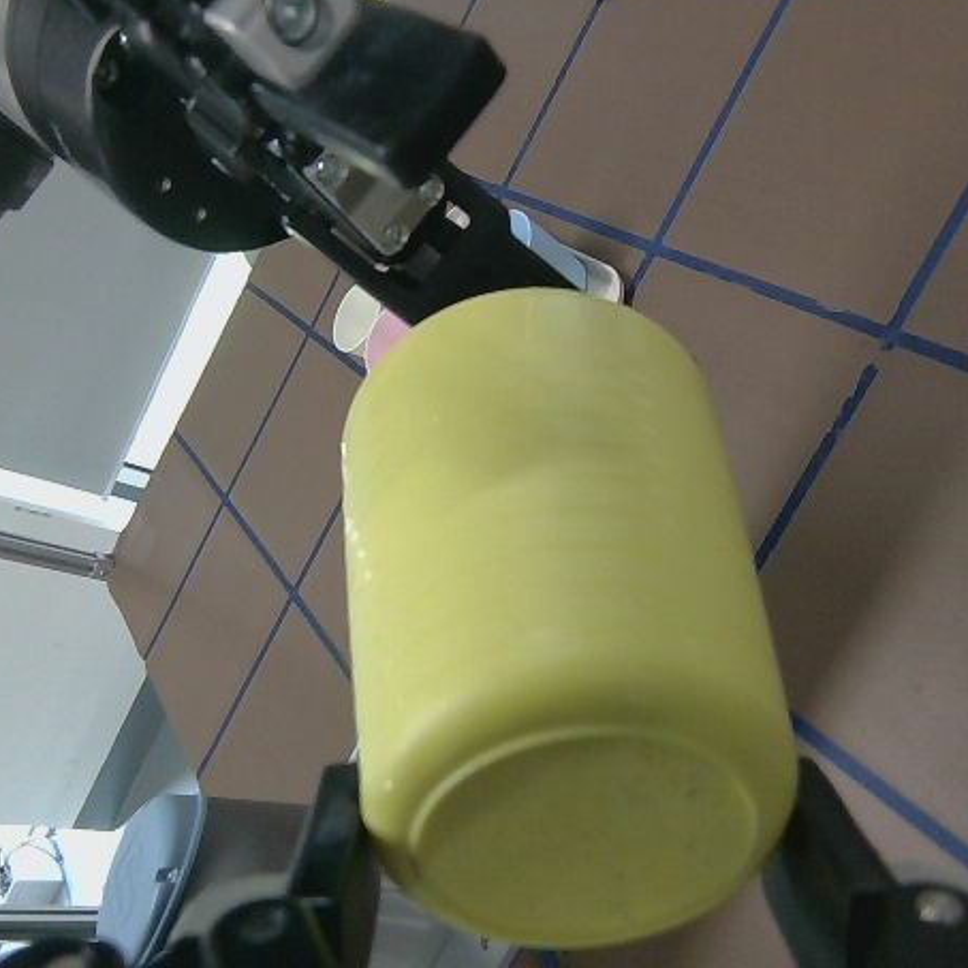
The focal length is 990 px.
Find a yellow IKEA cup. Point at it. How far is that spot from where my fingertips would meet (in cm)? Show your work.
Where the fingertips would meet: at (568, 813), depth ~ 16.0 cm
Yellow IKEA cup: at (580, 748), depth ~ 12.2 cm
Ahead = object depth - fingertip depth = 12.2 - 16.0 = -3.8 cm
Right of the fingertips ~ -0.1 cm
Down from the fingertips ~ -2.2 cm
Straight-line distance = sqrt(ahead**2 + right**2 + down**2) = sqrt((-3.8)**2 + (-0.1)**2 + (-2.2)**2) = 4.4 cm
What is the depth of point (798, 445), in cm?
66.5
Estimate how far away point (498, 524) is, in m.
0.14
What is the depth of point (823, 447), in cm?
65.2
